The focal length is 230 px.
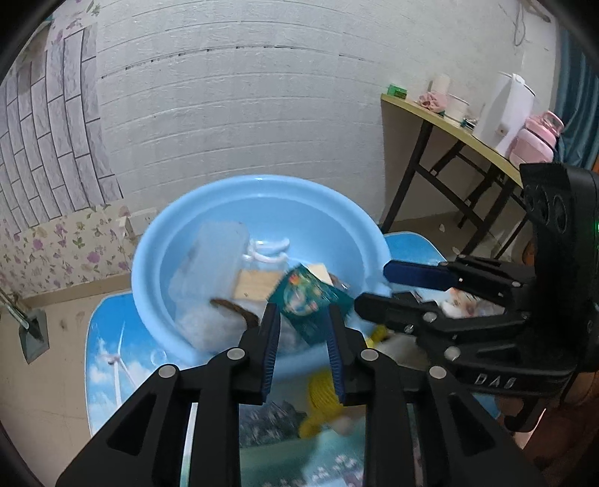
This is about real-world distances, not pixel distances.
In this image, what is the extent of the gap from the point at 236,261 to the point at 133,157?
0.57 metres

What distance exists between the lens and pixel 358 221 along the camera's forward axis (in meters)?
0.26

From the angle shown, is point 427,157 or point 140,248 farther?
point 427,157

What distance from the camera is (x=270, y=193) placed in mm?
303

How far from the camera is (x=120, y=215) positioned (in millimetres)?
600

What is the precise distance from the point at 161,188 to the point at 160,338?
2.113 feet

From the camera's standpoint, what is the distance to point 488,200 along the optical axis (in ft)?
4.06

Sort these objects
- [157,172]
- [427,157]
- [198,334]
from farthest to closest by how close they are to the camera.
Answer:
[427,157], [157,172], [198,334]

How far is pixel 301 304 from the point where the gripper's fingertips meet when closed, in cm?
6.8

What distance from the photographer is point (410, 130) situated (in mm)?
777

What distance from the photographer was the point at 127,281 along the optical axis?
2.593 feet

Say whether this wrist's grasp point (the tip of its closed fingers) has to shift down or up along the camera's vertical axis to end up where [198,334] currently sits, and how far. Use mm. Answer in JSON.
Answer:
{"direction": "down", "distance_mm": 24}

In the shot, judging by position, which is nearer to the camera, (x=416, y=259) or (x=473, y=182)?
(x=416, y=259)

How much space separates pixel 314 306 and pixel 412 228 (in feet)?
4.12

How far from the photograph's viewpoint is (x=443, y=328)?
0.09m

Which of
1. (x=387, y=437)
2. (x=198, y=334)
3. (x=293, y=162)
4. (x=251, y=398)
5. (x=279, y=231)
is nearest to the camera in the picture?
(x=387, y=437)

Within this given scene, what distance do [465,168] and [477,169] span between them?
63.2cm

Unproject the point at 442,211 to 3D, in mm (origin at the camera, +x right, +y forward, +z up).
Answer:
(966, 1338, 271)

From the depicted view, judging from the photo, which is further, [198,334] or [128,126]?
[128,126]

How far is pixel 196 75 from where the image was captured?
0.42m

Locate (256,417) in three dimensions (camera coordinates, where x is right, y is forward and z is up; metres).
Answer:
(-0.043, 0.178, -0.161)

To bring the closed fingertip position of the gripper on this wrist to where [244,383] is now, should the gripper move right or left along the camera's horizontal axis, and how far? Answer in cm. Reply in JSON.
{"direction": "left", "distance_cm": 1.9}

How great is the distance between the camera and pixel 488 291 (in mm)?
119

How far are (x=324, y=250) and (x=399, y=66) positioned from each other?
2.479 feet

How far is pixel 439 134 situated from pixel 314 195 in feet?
3.00

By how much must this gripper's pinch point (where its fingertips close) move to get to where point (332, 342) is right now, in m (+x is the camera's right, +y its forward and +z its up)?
(0.014, -0.039, -0.004)

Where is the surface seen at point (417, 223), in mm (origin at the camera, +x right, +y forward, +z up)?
(725, 1289, 170)
